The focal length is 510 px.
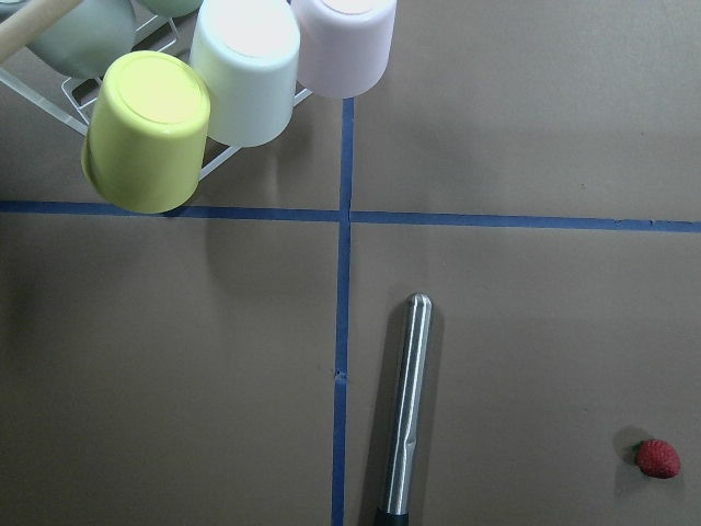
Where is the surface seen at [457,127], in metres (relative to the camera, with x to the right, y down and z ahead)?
(0.092, -0.119, 0.439)

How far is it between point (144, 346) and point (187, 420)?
7.0 cm

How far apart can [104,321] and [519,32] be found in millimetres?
432

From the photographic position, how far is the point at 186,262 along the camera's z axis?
1.393 ft

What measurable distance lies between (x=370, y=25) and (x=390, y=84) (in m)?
0.149

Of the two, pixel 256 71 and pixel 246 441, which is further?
pixel 246 441

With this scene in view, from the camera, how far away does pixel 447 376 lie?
426mm

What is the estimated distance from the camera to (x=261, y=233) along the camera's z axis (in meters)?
0.428

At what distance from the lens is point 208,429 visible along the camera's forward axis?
41.7 cm

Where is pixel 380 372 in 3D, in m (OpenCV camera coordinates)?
(0.025, 0.088, 0.424)

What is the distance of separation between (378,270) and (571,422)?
0.675 feet

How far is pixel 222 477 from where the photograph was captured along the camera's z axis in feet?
1.360

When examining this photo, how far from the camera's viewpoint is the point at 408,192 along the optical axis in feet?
1.426

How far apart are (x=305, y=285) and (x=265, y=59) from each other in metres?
0.195

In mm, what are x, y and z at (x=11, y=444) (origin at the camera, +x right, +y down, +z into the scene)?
(-275, 145, 411)

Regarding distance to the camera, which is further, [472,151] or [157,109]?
[472,151]

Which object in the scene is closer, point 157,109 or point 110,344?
point 157,109

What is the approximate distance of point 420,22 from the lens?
44.4 centimetres

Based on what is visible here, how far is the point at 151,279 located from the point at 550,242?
33.7 centimetres

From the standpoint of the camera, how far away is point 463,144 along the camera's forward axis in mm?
439

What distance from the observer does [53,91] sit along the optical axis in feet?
1.411
